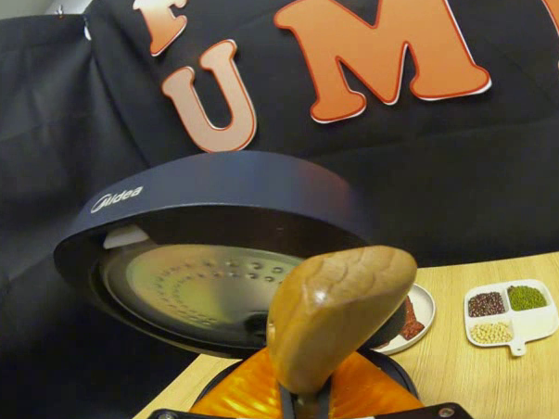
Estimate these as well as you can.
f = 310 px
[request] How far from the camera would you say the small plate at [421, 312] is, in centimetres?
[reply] 43.9
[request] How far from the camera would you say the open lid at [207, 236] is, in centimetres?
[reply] 9.7
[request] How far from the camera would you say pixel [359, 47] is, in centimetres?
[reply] 44.9
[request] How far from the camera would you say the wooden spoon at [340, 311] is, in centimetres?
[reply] 7.4
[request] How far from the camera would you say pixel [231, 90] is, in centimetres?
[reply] 61.0
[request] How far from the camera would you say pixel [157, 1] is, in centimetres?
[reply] 55.8
